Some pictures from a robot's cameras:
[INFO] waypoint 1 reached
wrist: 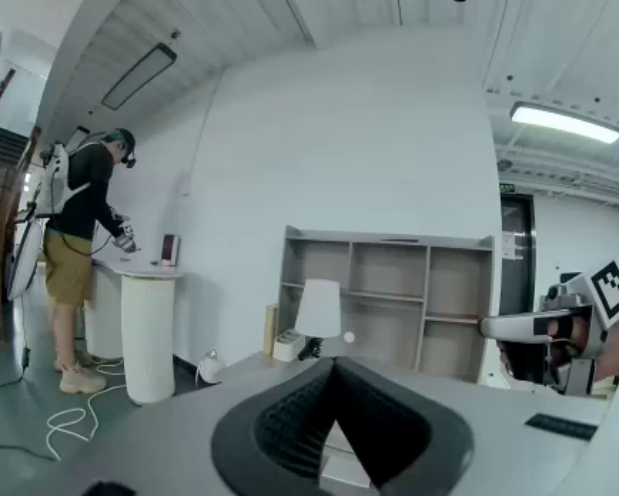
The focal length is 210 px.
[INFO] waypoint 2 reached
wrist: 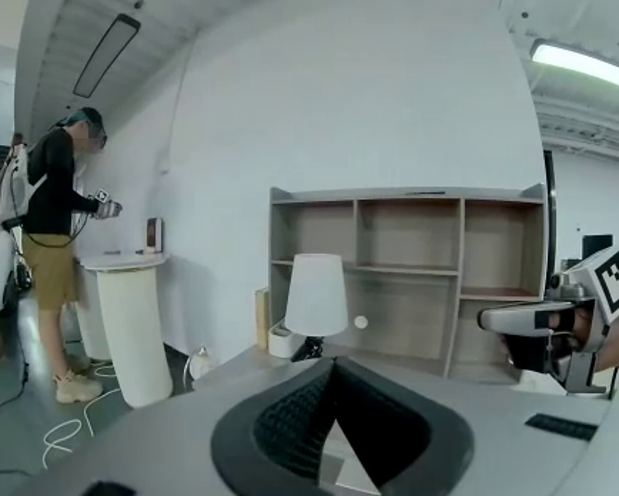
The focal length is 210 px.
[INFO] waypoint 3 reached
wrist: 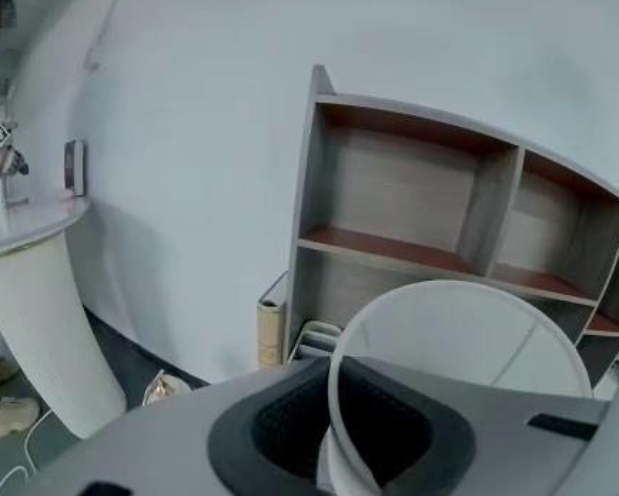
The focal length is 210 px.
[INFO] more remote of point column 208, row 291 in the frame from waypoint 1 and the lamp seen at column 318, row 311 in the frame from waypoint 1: Point column 208, row 291 in the frame from waypoint 1
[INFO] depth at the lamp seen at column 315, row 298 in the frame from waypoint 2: 48 cm
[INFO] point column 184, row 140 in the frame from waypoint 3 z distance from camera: 49 cm
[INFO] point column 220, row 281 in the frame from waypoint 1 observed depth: 130 cm
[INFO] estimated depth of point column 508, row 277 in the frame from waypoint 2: 55 cm
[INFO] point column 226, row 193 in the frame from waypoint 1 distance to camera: 139 cm
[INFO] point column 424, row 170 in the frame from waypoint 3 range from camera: 38 cm
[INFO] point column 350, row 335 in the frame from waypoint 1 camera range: 95 cm
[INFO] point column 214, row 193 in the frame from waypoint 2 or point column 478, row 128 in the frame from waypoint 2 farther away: Point column 214, row 193 in the frame from waypoint 2
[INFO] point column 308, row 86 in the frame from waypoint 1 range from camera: 128 cm
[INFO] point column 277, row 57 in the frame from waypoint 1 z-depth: 147 cm
